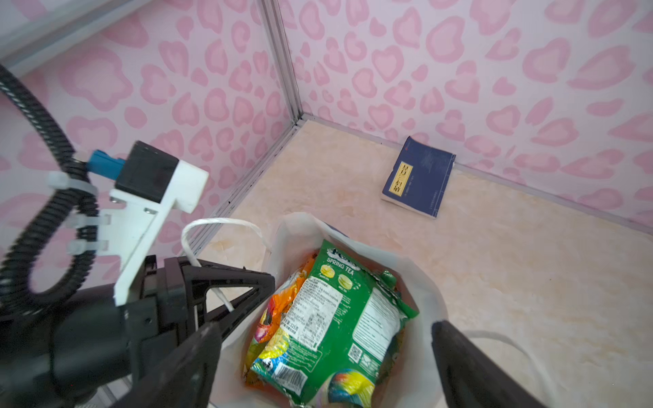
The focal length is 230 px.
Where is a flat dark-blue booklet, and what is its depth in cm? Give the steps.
Position in the image: (418, 177)
Endpoints: (393, 166), (446, 187)
Apparent size = sqrt((446 - 393)^2 + (187 - 166)^2) = 57 px
Real size: about 12.9 cm
Distance = focal length * real size / apparent size = 230 * 12.9 / 57 = 52.1 cm
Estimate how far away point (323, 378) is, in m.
0.222
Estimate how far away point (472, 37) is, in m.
0.400
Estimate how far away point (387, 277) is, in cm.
27.7
